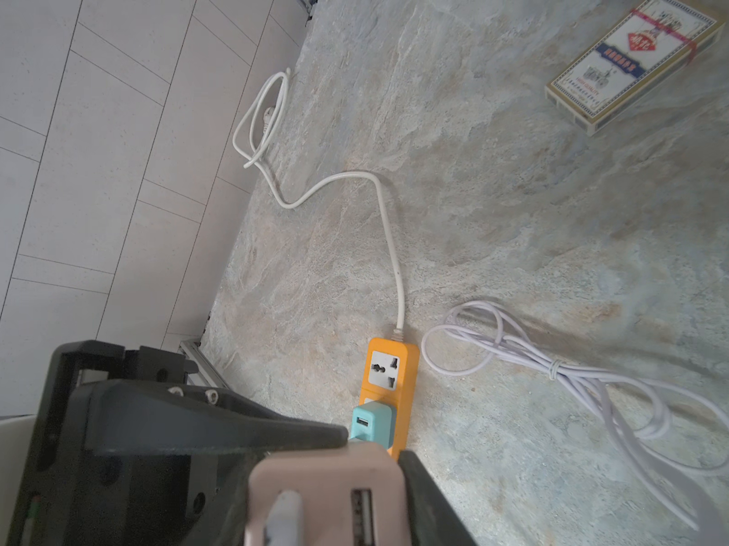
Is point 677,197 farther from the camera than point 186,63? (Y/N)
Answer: N.
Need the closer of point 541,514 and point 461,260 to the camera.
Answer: point 541,514
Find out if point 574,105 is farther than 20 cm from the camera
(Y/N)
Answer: Y.
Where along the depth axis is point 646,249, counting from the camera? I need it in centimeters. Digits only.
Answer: 27.2
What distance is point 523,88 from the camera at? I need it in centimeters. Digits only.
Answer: 35.0
